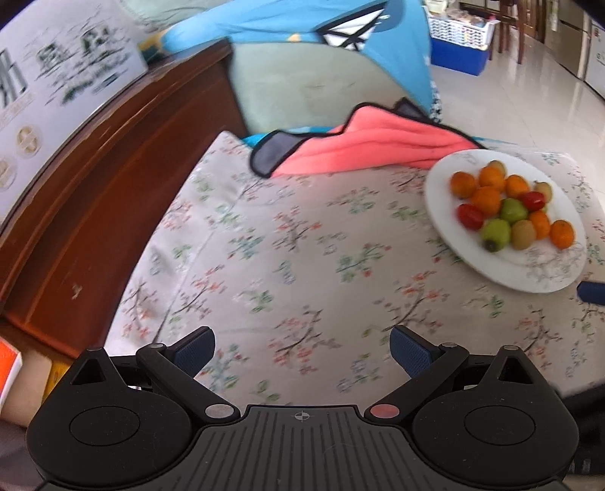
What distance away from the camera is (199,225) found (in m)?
0.315

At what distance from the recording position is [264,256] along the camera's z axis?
27.7 centimetres

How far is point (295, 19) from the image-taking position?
28.0 cm

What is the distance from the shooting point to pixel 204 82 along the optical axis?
326 mm

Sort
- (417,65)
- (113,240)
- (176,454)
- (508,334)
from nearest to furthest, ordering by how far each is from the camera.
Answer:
(176,454)
(508,334)
(113,240)
(417,65)

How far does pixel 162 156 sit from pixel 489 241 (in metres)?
0.359

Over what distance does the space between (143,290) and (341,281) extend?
19.9cm

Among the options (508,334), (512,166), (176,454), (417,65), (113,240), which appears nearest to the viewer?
(176,454)

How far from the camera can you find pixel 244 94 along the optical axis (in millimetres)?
411

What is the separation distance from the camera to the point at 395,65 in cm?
30.0

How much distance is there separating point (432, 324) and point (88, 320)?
1.057ft

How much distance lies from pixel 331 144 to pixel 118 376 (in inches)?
12.46

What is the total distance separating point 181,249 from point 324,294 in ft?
0.563

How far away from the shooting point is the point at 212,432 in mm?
52

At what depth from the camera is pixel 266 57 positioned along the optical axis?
1.130ft

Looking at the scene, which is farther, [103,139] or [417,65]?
[417,65]

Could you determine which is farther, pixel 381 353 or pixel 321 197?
pixel 321 197

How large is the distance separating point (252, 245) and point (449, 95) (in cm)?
130.6

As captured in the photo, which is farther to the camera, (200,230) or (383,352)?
(200,230)

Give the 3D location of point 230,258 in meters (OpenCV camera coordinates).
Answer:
(-0.076, -0.003, 0.287)

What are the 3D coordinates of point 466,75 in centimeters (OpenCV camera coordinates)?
(94.9, -107.9, 117.4)

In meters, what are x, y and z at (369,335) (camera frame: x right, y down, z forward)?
(0.051, 0.059, 0.212)

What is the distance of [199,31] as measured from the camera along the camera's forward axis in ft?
1.048
